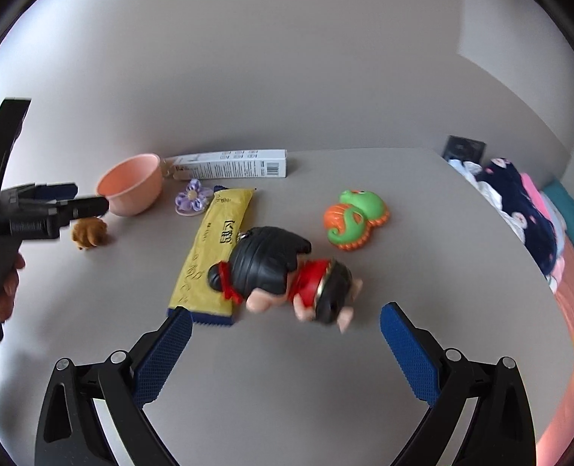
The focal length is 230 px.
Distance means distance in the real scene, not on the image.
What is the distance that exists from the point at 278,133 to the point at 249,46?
0.445 ft

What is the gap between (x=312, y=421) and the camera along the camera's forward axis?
0.370ft

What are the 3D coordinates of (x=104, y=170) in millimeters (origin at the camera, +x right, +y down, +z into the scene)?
(-274, -98, 259)

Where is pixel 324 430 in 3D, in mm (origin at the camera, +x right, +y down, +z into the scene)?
(25, 127, 108)

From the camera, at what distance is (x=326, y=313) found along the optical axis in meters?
0.138

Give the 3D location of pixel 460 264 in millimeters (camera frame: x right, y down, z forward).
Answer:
(188, 32, 197)

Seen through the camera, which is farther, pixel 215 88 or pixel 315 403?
pixel 215 88

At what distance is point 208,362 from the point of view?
5.50 inches

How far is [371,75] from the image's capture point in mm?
264

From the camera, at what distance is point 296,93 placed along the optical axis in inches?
10.69

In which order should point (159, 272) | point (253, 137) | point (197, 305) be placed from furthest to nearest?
1. point (253, 137)
2. point (159, 272)
3. point (197, 305)

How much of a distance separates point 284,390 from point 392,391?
78 millimetres

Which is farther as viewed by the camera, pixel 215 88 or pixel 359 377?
pixel 215 88

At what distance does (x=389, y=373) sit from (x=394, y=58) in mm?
388

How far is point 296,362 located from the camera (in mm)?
143

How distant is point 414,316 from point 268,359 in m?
0.122

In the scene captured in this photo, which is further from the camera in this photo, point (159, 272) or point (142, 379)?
point (159, 272)

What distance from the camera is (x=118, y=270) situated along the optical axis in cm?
18.9

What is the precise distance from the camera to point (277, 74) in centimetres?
24.5

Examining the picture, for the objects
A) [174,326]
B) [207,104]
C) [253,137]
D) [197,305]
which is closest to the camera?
[174,326]

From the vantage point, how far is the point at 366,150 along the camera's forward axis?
352mm

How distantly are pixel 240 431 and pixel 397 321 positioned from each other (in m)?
0.122

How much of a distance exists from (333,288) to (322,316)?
2.0 centimetres
